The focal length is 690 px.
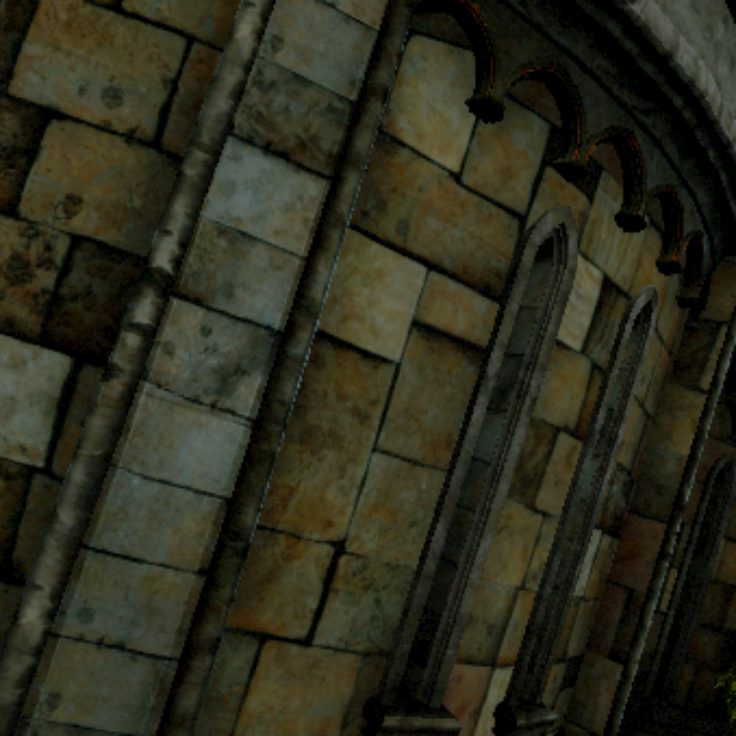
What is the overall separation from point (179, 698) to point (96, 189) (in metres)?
1.90

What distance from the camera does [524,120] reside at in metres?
3.38

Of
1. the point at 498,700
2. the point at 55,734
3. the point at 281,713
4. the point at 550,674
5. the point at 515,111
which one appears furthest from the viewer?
the point at 550,674

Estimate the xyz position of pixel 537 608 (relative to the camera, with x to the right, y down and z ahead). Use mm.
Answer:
(931, 1341, 3793)

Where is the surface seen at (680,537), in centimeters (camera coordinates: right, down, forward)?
(308, 170, 691)

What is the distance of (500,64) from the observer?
3160 millimetres

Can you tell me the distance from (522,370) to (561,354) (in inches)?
11.7

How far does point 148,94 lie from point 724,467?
659cm

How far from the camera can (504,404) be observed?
3.49m

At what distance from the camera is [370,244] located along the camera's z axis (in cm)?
302

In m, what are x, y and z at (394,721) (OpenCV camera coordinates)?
(0.11, 1.59, 3.00)

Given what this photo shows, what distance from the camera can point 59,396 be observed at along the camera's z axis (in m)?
2.56

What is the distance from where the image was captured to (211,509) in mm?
2430

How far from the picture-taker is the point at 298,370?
2.53 metres

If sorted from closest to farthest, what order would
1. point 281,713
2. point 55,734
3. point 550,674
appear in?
1. point 55,734
2. point 281,713
3. point 550,674

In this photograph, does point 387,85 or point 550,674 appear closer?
point 387,85

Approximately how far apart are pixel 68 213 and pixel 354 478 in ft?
5.13

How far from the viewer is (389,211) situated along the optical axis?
10.0 ft

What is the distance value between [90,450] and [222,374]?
52 cm

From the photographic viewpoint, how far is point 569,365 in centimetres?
373

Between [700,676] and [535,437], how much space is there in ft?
16.6

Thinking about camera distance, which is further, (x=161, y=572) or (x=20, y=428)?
(x=20, y=428)
